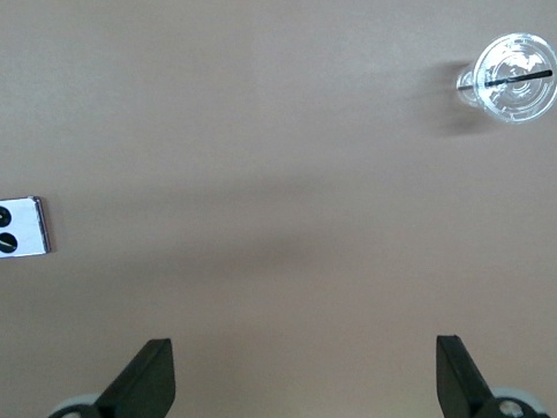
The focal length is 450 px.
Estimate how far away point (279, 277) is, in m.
0.67
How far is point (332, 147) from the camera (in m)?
0.64
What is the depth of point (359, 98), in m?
0.63
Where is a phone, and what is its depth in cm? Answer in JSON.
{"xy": [16, 226], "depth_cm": 64.3}
